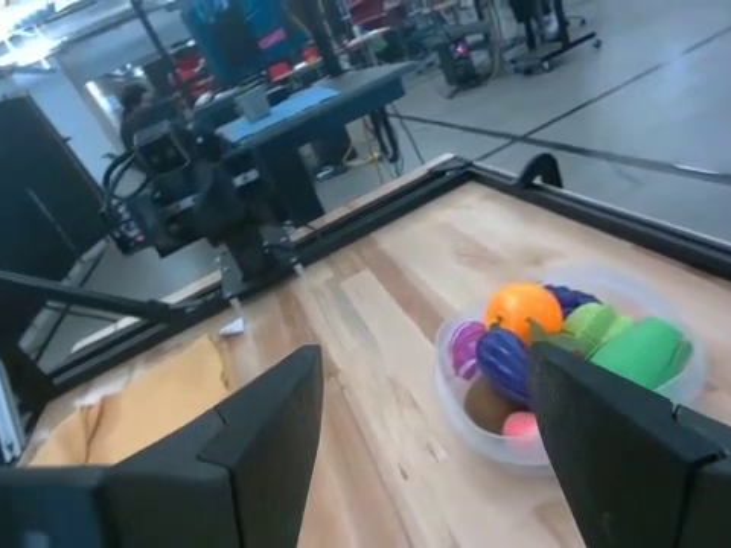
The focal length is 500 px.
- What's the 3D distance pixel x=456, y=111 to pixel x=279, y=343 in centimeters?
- Just about 447.4 centimeters.
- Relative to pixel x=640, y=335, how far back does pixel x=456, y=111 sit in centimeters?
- It's 436.5 centimeters deeper.
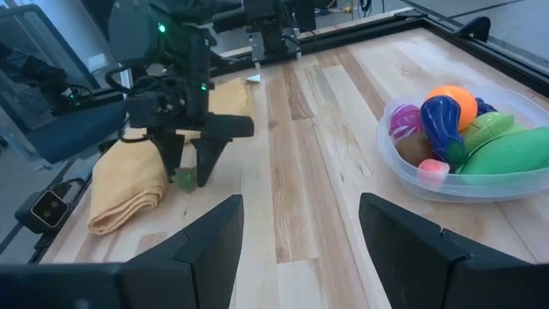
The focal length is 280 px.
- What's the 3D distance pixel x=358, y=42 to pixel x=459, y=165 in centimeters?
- Just about 51.4 centimeters.
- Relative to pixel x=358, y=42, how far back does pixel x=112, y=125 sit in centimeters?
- It's 87.5 centimeters deeper.
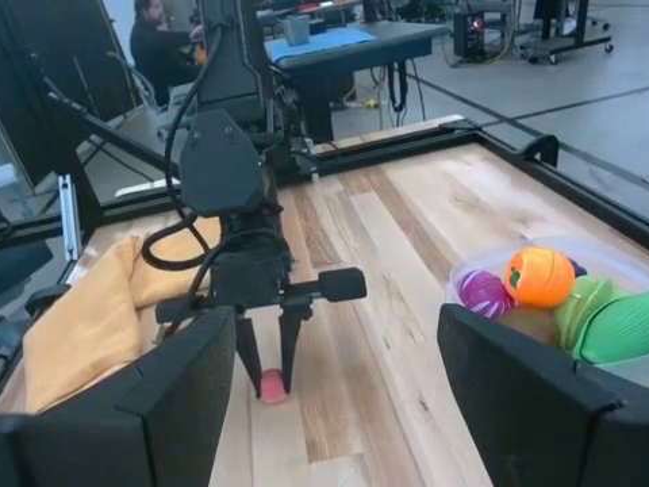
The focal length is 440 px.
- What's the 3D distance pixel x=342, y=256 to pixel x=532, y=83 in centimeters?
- Just about 423.2 centimeters.
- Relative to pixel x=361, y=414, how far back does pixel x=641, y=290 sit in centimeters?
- It's 6.9 centimeters deeper.
